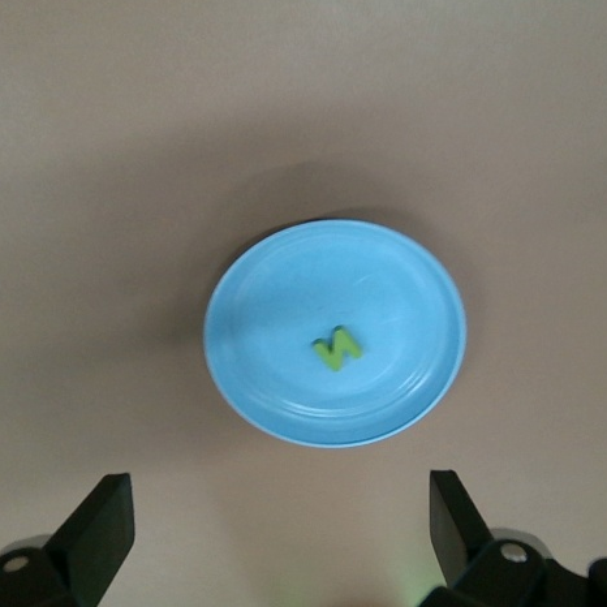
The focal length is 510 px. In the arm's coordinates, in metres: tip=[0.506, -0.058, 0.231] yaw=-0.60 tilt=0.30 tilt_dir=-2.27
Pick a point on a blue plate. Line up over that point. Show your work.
Blue plate: at (335, 321)
Where the gripper would land: (305, 252)
Error right in the image ≈ 0.023 m
Error up in the image ≈ -0.056 m
Image right, in the arm's axes = (cos(yaw), sin(yaw)) = (cos(-0.60), sin(-0.60)) = (0.825, -0.565)
Image up, in the arm's axes = (-sin(yaw), cos(yaw)) = (0.565, 0.825)
Move = error right × image right + error up × image up = 0.023 × (0.825, -0.565) + (-0.056) × (0.565, 0.825) = (-0.013, -0.059) m
Target = tip + move = (0.506, -0.058) + (-0.013, -0.059) = (0.493, -0.117) m
Distance to move = √((-0.013)² + (-0.059)²) = 0.060 m
Lined up before moving (within 0.02 m)? 0.060 ≥ 0.02, so no
